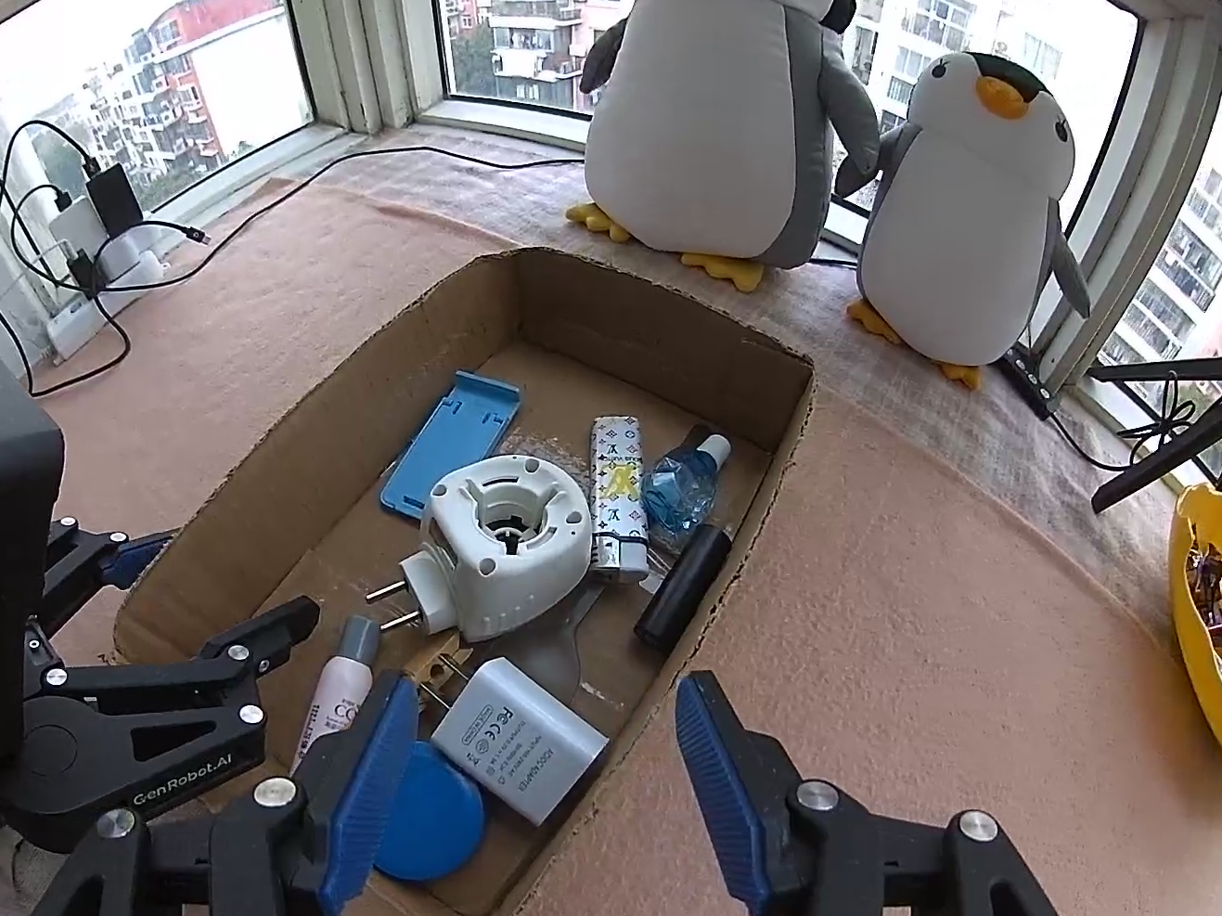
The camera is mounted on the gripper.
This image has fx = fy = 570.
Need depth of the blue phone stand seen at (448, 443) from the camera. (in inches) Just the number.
10.3
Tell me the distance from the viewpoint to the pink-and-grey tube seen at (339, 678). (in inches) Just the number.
7.6
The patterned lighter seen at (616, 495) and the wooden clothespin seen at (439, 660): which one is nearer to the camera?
wooden clothespin
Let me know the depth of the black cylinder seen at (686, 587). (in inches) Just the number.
8.4
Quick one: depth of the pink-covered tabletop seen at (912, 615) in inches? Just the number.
8.7
